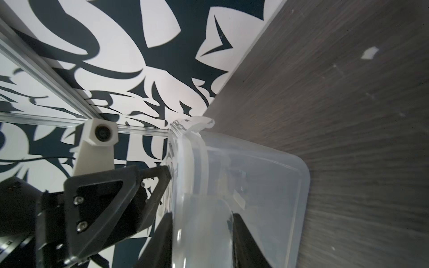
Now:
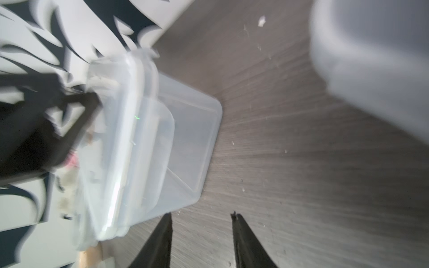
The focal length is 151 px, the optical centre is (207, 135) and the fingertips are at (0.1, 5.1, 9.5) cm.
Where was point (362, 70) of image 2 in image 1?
out of view
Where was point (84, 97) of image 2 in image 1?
[158, 171]
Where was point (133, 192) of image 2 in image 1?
out of view
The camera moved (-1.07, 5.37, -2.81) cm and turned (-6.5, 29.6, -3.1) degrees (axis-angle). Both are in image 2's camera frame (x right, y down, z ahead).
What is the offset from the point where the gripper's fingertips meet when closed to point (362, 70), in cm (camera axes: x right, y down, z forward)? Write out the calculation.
In image 1: out of view, so can't triangulate
Depth: about 10.3 cm
Right of the camera: about 10.6 cm
Down from the camera: about -4.1 cm
Offset = (right, down, depth) - fingertips = (10.6, -4.1, 10.3) - (0.1, 5.1, 9.5) = (10.5, -9.2, 0.8) cm
Would the fingertips close on that exact spot? no
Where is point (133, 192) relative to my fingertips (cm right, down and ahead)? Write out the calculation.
In image 1: out of view, so can't triangulate
Depth: about 12.6 cm
Right of the camera: about -6.2 cm
Down from the camera: about 4.5 cm
Offset = (right, down, depth) - fingertips = (-6.2, 4.5, 12.6) - (0.1, 5.1, 9.5) = (-6.3, -0.6, 3.1) cm
Would the fingertips close on that exact spot? no
